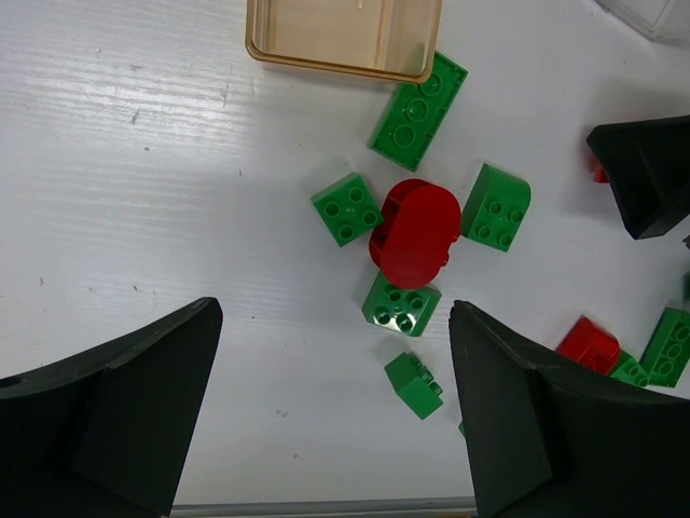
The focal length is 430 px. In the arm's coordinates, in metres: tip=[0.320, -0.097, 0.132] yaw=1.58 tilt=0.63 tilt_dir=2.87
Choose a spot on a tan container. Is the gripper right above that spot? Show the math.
Tan container: pixel (374, 38)
Where the gripper would land: (298, 236)
Gap right in the picture ≈ 0.046 m
Gap up in the picture ≈ 0.113 m
Picture right, in the arm's axes = (cos(yaw), sin(yaw)) = (cos(1.58), sin(1.58)) = (-0.009, 1.000)
Picture up, in the arm's axes = (-sin(yaw), cos(yaw)) = (-1.000, -0.009)
Move = gap right · picture right + gap up · picture up = 0.046 · (-0.009, 1.000) + 0.113 · (-1.000, -0.009) = (-0.113, 0.045) m
Goal = tip + move = (0.320, -0.097) + (-0.113, 0.045) = (0.207, -0.052) m
Distance to move = √((-0.113)² + 0.045²) = 0.122 m
Lined up (within 0.02 m)? 0.122 ≥ 0.02, so no
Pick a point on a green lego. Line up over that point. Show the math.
Green lego: pixel (408, 126)
Where the gripper would land: (298, 236)
Gap right in the picture ≈ 0.064 m
Gap up in the picture ≈ 0.065 m
Picture right, in the arm's axes = (cos(yaw), sin(yaw)) = (cos(1.58), sin(1.58)) = (-0.009, 1.000)
Picture up, in the arm's axes = (-sin(yaw), cos(yaw)) = (-1.000, -0.009)
Move = gap right · picture right + gap up · picture up = 0.064 · (-0.009, 1.000) + 0.065 · (-1.000, -0.009) = (-0.066, 0.063) m
Goal = tip + move = (0.320, -0.097) + (-0.066, 0.063) = (0.254, -0.034) m
Distance to move = √((-0.066)² + 0.063²) = 0.091 m
Lined up before moving (within 0.02 m)? 0.091 ≥ 0.02, so no
